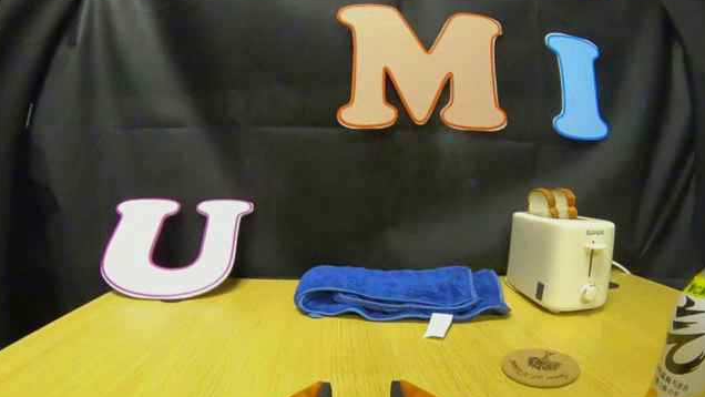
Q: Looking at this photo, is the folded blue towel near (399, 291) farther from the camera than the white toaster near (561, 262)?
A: Yes.
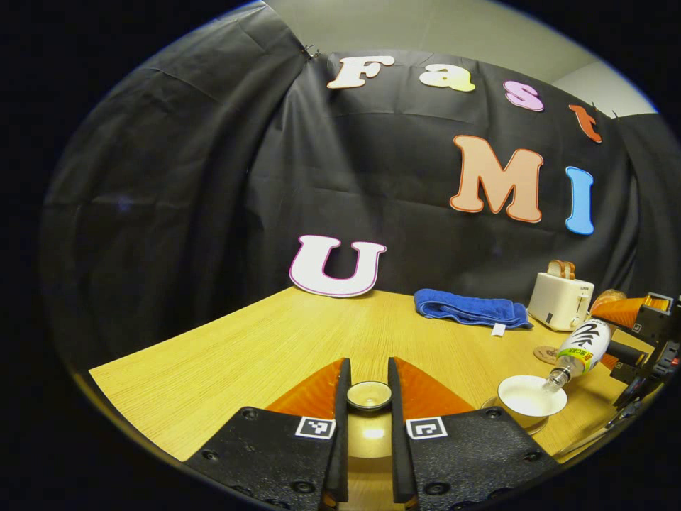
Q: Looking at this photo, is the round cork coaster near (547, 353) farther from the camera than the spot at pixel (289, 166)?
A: No.
